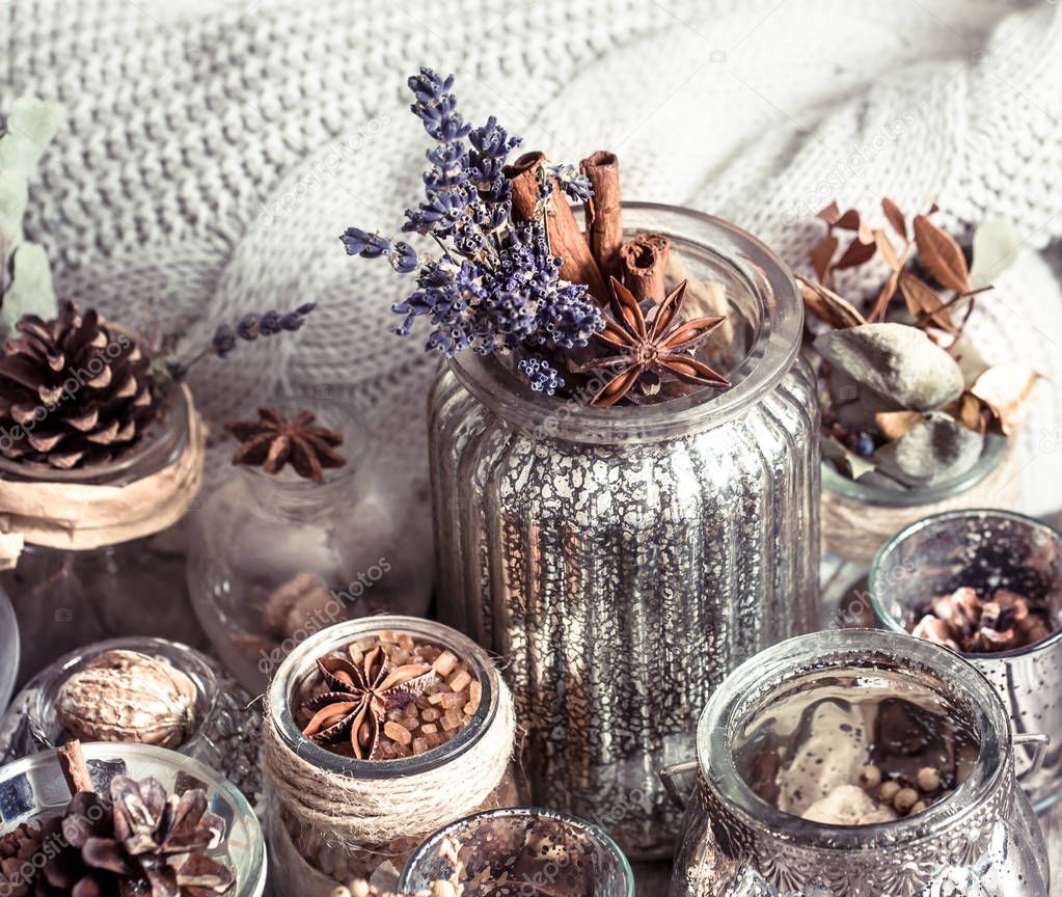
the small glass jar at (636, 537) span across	102 millimeters.
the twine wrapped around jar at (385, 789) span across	59 millimeters.
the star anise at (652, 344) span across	36 millimeters.
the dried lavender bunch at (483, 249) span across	54 millimeters.
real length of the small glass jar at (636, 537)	156 millimeters.
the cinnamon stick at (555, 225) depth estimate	598 millimeters.
